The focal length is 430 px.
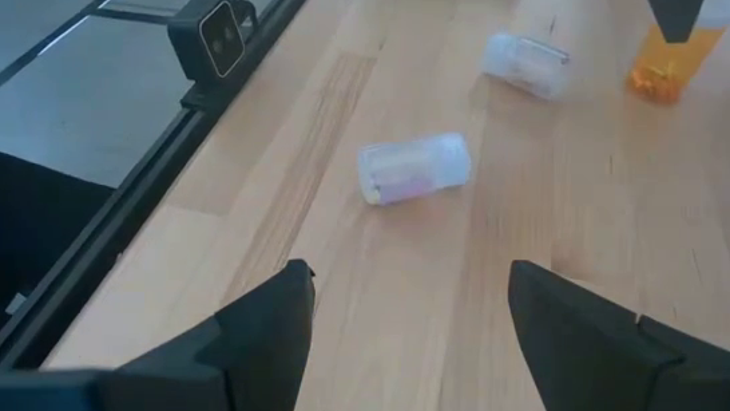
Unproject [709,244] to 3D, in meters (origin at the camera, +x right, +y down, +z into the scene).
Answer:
(0.186, 0.021, 0.227)

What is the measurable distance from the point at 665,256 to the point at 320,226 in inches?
7.34

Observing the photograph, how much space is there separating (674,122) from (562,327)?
0.281 meters

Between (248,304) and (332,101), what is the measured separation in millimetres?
257

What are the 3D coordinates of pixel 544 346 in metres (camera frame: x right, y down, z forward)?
(0.037, 0.029, 0.088)

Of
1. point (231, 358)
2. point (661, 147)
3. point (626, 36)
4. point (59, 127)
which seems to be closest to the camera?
point (231, 358)

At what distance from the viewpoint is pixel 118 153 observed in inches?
54.56

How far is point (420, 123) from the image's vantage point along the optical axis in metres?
0.298

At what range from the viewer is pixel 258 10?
398mm

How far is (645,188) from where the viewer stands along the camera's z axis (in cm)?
25.4

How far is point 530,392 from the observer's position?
7.28 inches

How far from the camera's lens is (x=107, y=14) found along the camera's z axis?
76.70 inches

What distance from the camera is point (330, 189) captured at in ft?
0.867

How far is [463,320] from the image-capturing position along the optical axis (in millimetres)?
208

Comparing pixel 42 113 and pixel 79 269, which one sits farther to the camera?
pixel 42 113

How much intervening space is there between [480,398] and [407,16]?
1.058 ft

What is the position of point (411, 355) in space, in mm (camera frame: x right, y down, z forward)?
(21, 69, 198)

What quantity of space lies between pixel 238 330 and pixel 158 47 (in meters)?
1.981

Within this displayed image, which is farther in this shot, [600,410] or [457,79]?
[457,79]

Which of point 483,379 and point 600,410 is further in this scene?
point 483,379

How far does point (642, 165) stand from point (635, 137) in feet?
0.085

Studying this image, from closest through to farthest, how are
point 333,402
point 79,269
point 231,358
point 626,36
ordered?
1. point 231,358
2. point 333,402
3. point 79,269
4. point 626,36

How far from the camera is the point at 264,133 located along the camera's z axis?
299 mm
